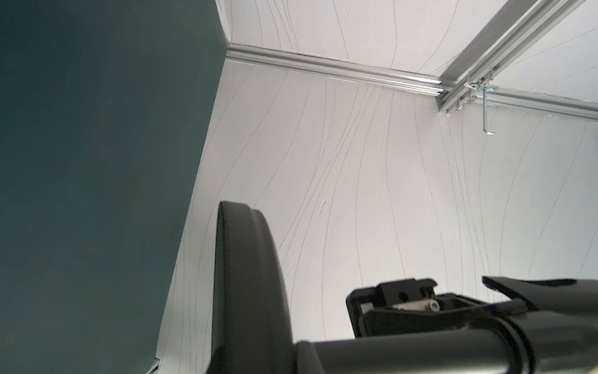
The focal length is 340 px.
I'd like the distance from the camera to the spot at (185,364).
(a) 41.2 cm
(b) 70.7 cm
b
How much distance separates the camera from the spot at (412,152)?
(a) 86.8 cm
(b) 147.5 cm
a
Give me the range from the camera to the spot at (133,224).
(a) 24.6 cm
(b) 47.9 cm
b
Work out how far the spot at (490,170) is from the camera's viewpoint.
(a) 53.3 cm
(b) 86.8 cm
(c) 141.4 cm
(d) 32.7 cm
b
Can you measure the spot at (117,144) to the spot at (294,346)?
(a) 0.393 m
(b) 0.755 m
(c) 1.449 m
a
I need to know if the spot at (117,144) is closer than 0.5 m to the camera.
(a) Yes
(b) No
a
